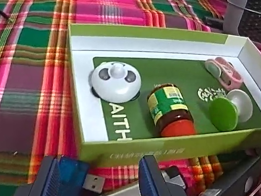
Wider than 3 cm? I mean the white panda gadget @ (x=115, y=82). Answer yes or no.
Yes
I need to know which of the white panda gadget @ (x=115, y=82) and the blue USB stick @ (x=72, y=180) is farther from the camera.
The white panda gadget
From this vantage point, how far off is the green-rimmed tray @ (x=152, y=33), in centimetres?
28.0 cm
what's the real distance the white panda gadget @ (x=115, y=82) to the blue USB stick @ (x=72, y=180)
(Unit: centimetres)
9.9 cm
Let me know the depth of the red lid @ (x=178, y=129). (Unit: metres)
0.191 m
